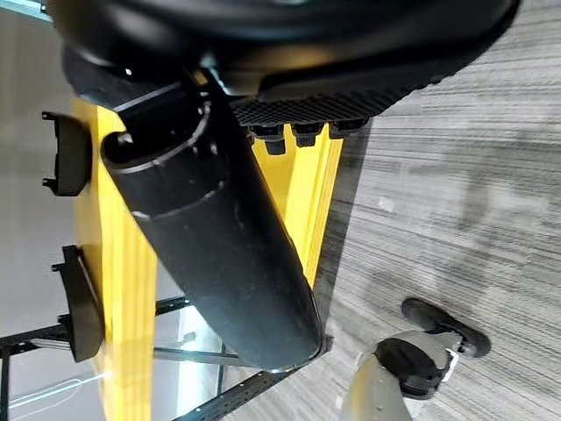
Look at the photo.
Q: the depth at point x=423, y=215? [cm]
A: 62.5
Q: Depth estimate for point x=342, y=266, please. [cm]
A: 78.8
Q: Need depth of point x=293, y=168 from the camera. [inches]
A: 24.2
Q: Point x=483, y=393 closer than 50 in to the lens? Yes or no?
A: Yes
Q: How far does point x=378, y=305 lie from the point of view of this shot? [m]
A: 0.714
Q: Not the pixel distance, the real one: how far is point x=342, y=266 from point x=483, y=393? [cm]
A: 41.4
